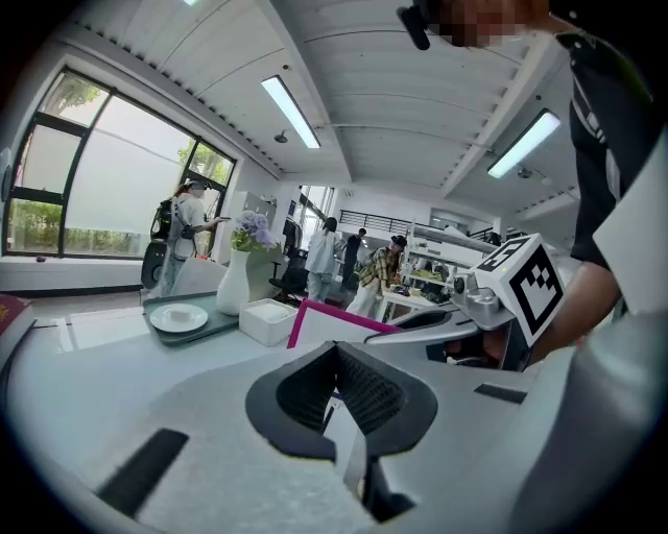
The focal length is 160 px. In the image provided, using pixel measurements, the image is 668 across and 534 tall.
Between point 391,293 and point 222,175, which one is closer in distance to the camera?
point 391,293

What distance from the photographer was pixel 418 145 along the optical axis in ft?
6.03

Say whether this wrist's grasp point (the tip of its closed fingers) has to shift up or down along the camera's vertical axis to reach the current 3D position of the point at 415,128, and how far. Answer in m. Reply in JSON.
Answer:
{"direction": "up", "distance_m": 1.817}

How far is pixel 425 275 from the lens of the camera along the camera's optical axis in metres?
2.43

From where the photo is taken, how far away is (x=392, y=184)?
3005mm

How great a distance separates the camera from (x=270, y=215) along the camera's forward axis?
3.27m

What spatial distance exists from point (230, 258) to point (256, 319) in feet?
9.11

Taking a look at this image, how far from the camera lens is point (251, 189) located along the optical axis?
9.864ft

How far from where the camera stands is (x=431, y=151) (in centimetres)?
186.4

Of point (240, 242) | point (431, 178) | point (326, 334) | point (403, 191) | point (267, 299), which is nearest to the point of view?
point (326, 334)

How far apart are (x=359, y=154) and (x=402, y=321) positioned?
10.048 feet

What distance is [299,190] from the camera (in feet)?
15.25

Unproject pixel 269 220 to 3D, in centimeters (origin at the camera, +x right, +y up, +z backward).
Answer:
(-142.1, 96.5, -328.9)

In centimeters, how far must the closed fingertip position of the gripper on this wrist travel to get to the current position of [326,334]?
6.1

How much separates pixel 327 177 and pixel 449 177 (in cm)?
251.6

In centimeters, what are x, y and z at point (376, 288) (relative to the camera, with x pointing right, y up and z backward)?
(60.5, -35.0, -221.7)

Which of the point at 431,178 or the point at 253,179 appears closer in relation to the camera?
the point at 431,178

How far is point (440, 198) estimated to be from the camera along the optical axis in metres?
2.74

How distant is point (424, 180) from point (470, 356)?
139.25 inches

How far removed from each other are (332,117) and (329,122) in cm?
11.1

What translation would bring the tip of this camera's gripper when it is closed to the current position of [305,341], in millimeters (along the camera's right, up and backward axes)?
(-41, -34, -56)

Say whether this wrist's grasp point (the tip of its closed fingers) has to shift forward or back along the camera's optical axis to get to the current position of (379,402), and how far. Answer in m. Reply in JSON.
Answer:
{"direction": "back", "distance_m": 0.043}

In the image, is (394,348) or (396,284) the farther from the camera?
(396,284)

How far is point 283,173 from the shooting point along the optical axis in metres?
3.68

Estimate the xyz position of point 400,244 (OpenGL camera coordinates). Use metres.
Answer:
(0.895, 0.266, -2.044)

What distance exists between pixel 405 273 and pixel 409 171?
1.92m

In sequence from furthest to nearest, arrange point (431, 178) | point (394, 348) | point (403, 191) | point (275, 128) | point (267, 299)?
point (403, 191) → point (431, 178) → point (275, 128) → point (267, 299) → point (394, 348)
